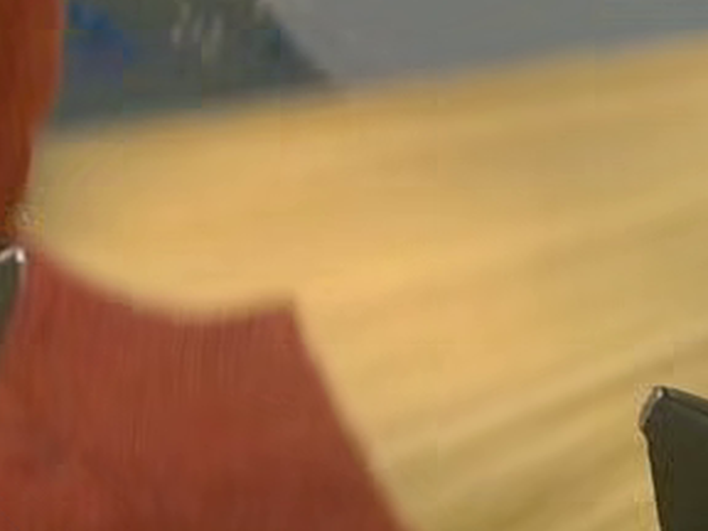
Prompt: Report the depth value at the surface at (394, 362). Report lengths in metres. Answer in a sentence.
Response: I'd say 0.222 m.

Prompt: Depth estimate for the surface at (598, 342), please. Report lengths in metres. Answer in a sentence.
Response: The depth is 0.235 m.

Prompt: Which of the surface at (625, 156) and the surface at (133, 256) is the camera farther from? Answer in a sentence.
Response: The surface at (625, 156) is further away.

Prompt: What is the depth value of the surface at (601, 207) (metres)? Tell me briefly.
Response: 0.262 m, roughly.

